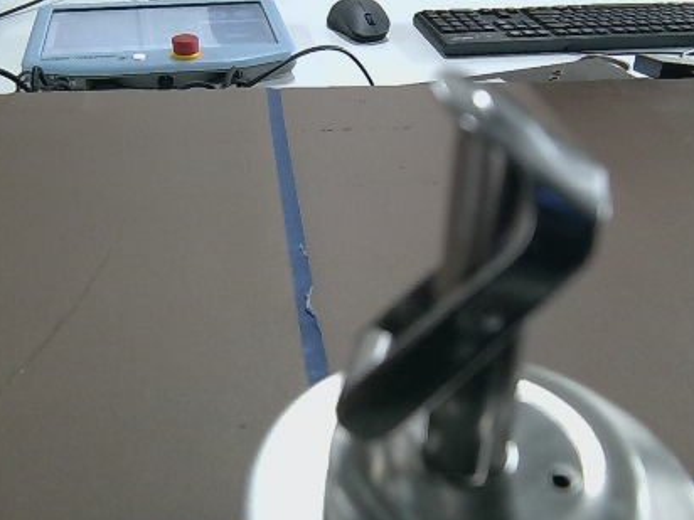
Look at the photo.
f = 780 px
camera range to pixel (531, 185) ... 141 mm
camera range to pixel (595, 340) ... 368 mm
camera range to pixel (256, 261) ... 409 mm
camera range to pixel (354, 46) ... 990 mm
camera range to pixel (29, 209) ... 441 mm
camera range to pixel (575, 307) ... 390 mm
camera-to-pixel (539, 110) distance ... 591 mm
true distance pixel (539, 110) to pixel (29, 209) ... 370 mm
